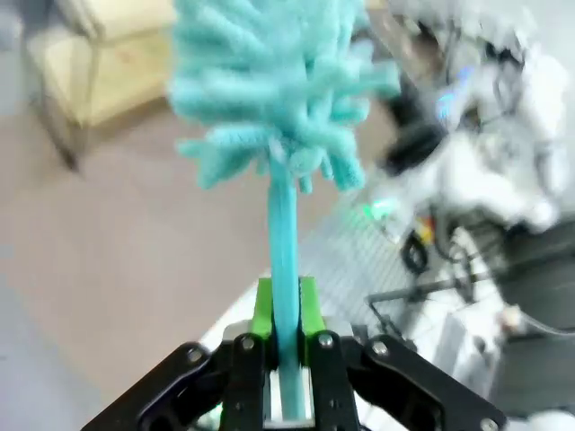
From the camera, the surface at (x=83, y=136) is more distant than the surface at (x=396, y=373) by 44.6 cm.
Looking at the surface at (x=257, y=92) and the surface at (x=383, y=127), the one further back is the surface at (x=383, y=127).
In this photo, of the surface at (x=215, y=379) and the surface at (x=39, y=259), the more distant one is the surface at (x=39, y=259).
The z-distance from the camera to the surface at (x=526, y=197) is 86.8 cm.
